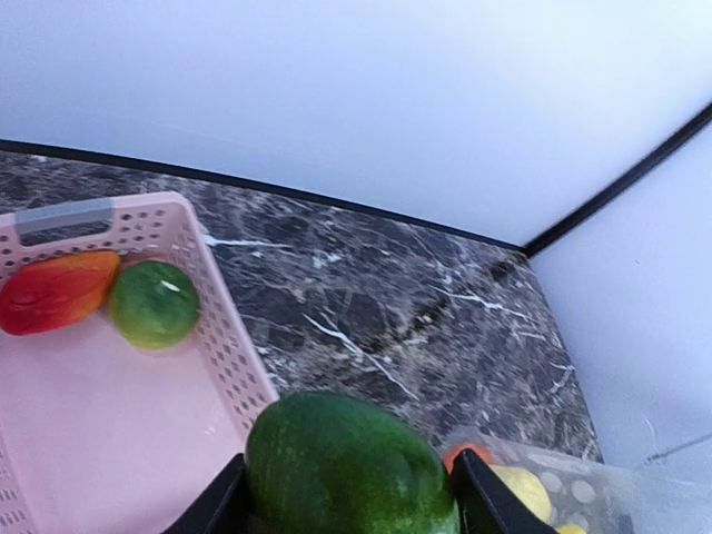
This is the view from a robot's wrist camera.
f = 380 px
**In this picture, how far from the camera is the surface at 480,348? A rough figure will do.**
Approx. 56 cm.

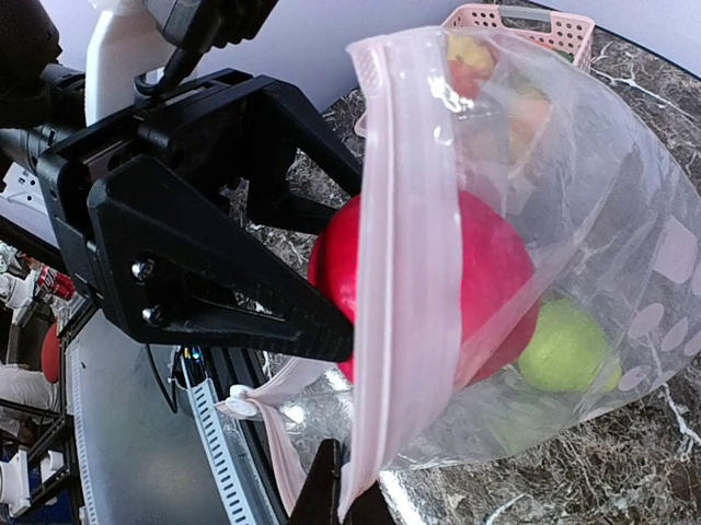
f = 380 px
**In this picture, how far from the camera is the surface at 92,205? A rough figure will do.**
Approx. 8 cm.

